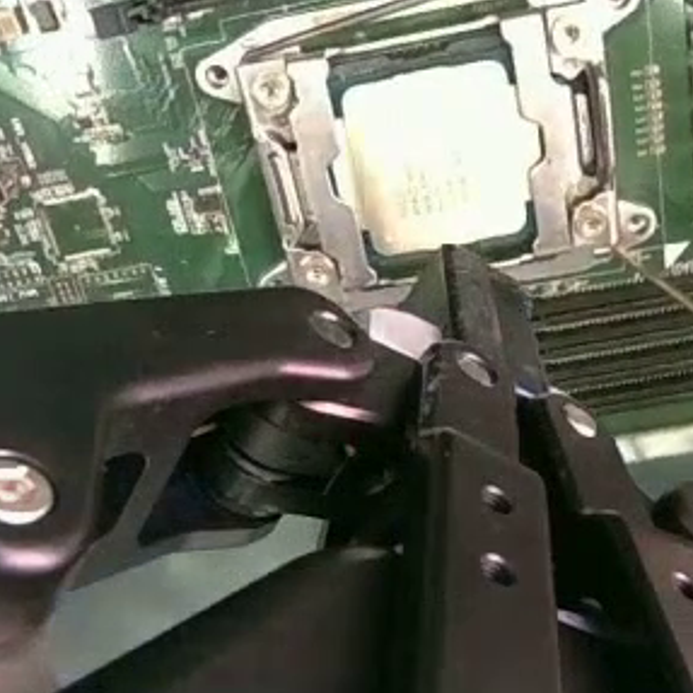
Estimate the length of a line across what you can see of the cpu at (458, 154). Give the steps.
True size ~ 4.6 cm
Endpoints: (347, 171), (538, 142)
Apparent size = sqrt((538 - 347)**2 + (171 - 142)**2) = 193 px
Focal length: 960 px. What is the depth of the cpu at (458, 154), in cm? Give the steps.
Depth = focal length * true size / apparent size = 960 * 4.6 / 193 = 22.9 cm
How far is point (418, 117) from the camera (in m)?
0.224
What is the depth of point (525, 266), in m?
0.250
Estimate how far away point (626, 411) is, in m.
0.272
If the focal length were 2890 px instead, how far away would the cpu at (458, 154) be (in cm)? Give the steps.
Depth = focal length * true size / apparent size = 2890 * 4.6 / 193 = 68.9 cm
